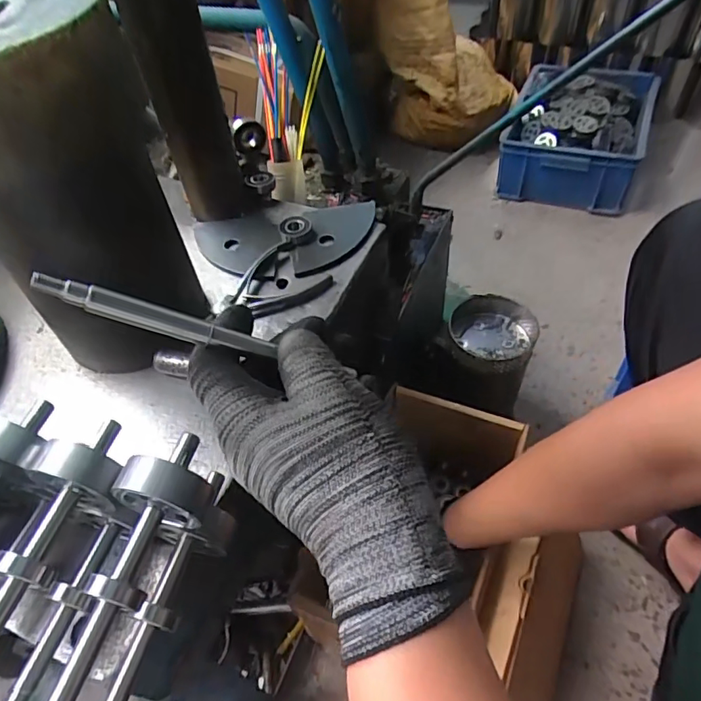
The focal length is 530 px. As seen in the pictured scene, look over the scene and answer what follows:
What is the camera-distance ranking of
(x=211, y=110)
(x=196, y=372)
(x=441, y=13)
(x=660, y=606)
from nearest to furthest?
(x=196, y=372)
(x=211, y=110)
(x=660, y=606)
(x=441, y=13)

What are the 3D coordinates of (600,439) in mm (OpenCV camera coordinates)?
(189, 68, 399)

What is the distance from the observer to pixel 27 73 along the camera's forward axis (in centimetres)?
27.3

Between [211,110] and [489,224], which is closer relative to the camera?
[211,110]

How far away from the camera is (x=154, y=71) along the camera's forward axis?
47.4 cm

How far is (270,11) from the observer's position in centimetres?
59.2

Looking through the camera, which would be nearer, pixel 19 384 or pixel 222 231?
pixel 19 384

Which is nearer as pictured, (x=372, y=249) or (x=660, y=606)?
(x=372, y=249)

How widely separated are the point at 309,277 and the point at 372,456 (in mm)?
331

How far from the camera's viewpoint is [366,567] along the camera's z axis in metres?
0.20

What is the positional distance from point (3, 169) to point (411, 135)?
1335mm

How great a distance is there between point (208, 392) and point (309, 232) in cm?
33.0

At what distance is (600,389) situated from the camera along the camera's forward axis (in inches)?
37.63

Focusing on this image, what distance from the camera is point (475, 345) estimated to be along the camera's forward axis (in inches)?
31.17

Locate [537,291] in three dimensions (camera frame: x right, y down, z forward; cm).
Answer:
(40.0, -12.5, 113.5)

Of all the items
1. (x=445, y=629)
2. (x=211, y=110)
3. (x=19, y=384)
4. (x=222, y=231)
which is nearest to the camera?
(x=445, y=629)

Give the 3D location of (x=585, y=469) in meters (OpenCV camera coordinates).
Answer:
(0.184, 0.093, 0.412)

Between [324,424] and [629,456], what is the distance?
0.28 m

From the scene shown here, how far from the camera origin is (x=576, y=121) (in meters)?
1.24

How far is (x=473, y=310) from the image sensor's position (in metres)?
0.82

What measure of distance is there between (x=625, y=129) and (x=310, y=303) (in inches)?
46.81

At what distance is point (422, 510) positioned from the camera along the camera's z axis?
8.17 inches

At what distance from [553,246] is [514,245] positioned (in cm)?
8.6
